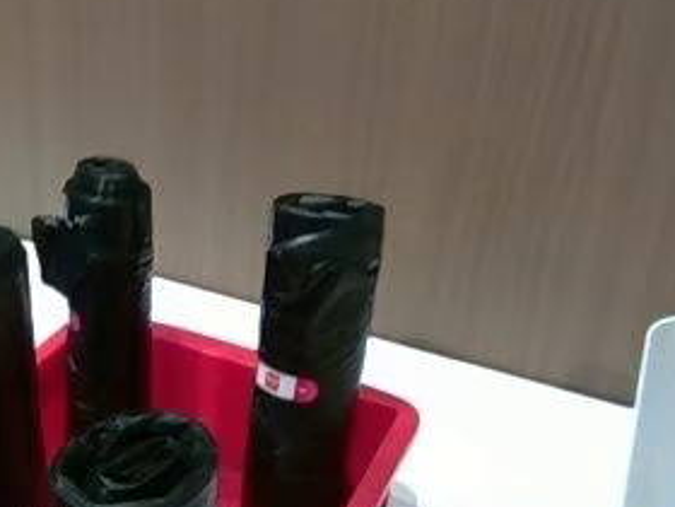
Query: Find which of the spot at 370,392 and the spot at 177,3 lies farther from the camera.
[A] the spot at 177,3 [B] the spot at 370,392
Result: A
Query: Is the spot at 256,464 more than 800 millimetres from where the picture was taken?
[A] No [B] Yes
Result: A
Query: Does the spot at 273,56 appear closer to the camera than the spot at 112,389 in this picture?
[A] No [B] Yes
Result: A
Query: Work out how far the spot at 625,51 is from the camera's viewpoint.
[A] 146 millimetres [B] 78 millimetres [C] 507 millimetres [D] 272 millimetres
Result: C
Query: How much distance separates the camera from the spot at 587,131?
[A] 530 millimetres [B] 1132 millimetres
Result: A
